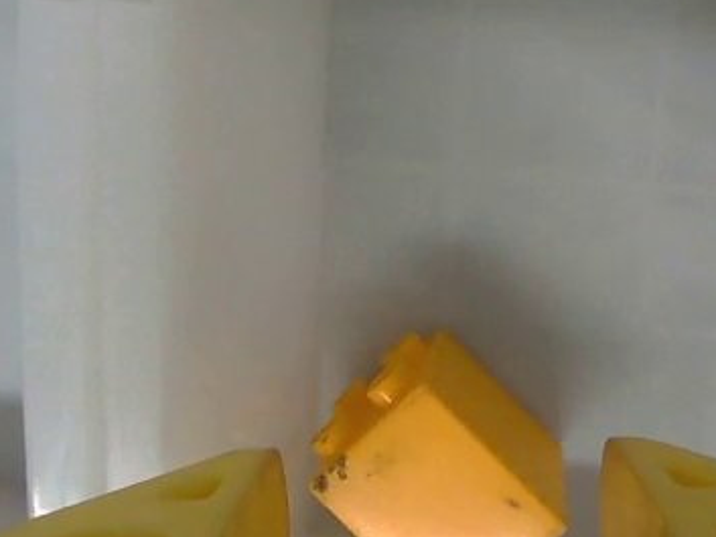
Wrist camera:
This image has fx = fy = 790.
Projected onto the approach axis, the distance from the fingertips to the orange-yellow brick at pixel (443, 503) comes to 0.04 m.
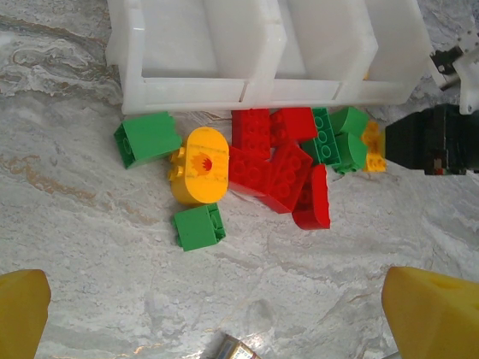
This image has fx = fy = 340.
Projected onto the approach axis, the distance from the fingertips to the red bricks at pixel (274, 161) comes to 0.22 m.
